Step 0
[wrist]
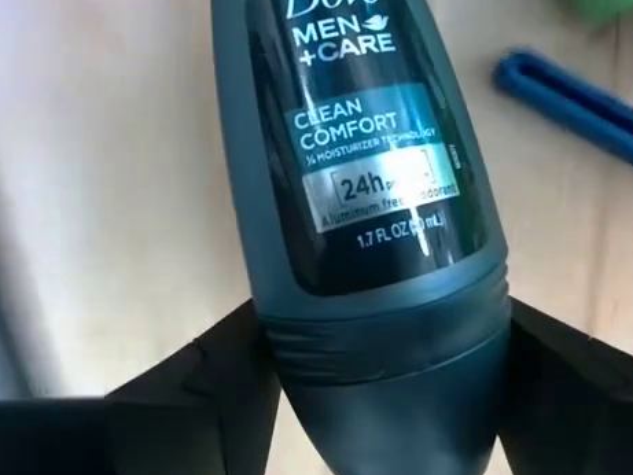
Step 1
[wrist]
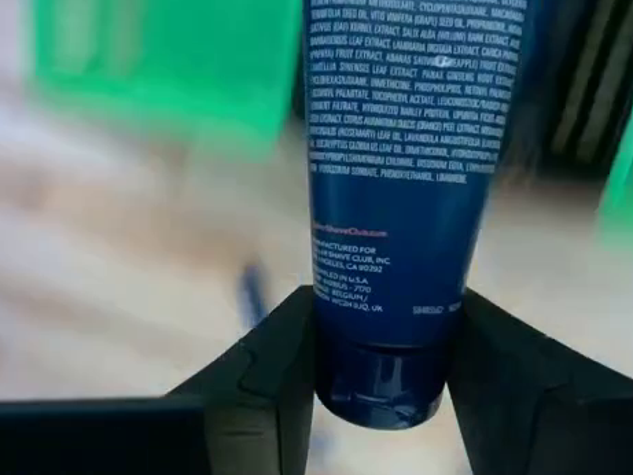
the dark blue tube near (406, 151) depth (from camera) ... 2.6 inches
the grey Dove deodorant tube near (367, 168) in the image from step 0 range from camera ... 2.6 inches
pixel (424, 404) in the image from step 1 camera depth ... 3.3 inches
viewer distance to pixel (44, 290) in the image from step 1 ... 11.6 inches
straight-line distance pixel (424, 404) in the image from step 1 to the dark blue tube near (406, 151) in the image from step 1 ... 1.9 inches
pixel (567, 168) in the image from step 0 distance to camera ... 4.6 inches
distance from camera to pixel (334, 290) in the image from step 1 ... 3.1 inches
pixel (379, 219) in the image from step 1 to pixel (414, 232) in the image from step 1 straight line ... 0.2 inches
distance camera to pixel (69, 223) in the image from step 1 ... 10.8 inches
